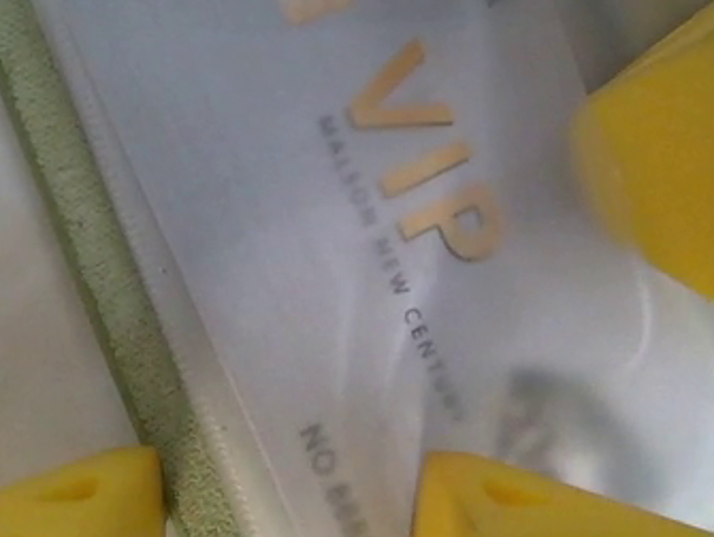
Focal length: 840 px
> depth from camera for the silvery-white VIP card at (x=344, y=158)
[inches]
3.8 in
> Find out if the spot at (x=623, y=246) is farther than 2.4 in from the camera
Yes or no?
yes
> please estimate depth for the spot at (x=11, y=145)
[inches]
3.7 in
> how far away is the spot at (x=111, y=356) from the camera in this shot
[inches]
3.8 in
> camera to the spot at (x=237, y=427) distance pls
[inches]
3.8 in
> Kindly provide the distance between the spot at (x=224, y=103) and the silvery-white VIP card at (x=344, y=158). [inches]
0.6 in
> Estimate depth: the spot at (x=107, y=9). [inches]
3.6 in
